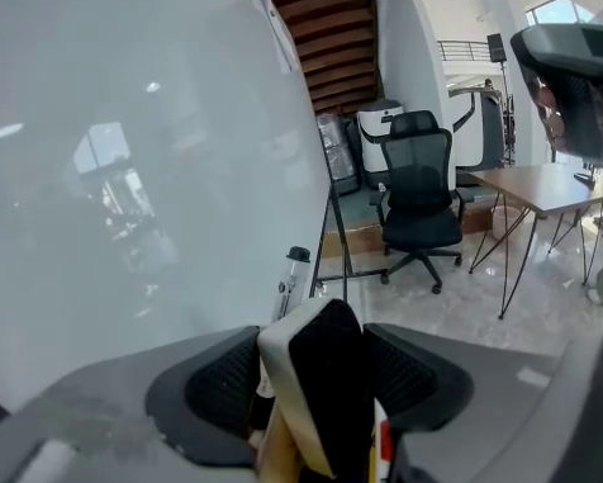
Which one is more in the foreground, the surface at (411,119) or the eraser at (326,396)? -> eraser at (326,396)
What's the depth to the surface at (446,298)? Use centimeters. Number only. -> 122.0
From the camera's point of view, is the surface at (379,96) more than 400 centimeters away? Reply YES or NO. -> NO.
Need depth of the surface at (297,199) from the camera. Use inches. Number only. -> 16.3
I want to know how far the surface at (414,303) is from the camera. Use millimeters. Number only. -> 1296
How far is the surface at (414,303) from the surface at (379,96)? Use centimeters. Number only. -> 292.1
